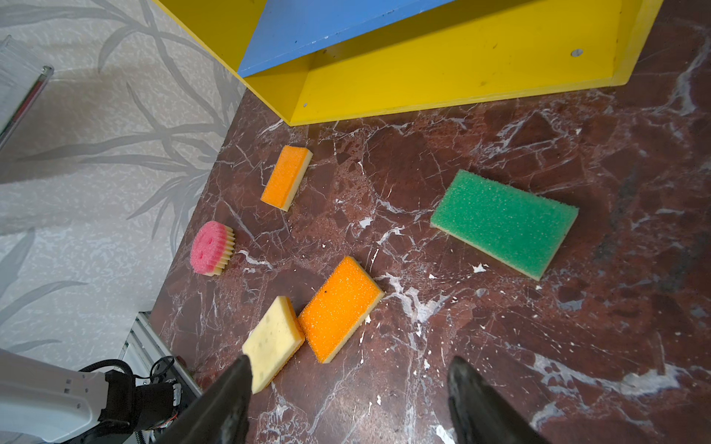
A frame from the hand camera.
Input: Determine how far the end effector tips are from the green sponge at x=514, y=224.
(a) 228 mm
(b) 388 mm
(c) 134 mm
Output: a
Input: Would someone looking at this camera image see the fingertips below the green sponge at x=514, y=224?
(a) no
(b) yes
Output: b
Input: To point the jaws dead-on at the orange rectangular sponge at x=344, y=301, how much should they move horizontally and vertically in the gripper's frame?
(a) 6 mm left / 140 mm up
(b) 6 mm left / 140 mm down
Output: b
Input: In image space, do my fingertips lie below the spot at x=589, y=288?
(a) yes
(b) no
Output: a
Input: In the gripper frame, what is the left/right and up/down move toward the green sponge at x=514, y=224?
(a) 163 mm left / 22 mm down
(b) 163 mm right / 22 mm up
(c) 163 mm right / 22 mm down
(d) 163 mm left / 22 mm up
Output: c
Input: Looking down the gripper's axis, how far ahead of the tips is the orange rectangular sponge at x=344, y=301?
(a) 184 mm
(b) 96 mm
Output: a
